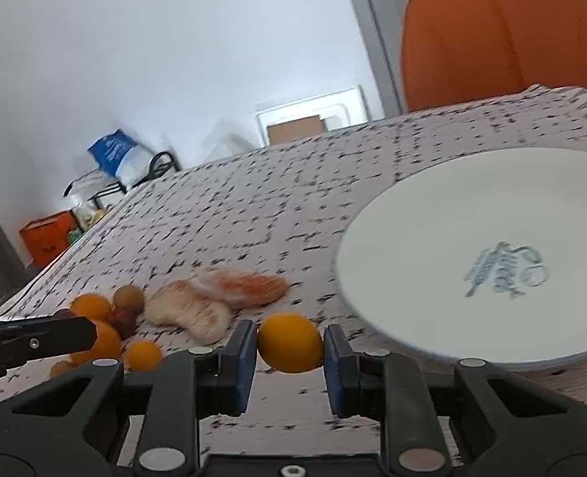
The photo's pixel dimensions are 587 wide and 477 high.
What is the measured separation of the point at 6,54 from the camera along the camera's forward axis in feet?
6.248

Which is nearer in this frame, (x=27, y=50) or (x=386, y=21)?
(x=386, y=21)

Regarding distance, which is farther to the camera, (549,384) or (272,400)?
(272,400)

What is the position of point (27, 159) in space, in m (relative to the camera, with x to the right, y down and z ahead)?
(-1.572, -0.459, 2.246)

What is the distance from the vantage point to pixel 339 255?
0.835ft

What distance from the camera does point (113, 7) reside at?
67.18 inches

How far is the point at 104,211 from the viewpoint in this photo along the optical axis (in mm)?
2149

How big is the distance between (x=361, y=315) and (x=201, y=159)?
1944 mm

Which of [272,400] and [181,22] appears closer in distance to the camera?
[272,400]

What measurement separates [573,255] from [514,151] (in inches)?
3.86

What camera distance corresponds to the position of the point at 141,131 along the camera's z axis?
203.1 centimetres

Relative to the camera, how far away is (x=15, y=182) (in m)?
2.365

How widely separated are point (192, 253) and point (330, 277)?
0.492ft

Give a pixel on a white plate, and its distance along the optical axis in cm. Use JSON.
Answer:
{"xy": [512, 250], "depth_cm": 25.4}

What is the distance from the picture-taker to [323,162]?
0.495m

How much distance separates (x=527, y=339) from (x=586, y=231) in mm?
95

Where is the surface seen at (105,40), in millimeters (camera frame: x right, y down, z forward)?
(-890, -927, 1801)

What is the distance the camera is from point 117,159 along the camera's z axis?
1914 mm

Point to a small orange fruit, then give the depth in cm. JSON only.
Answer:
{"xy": [290, 342], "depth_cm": 12.6}
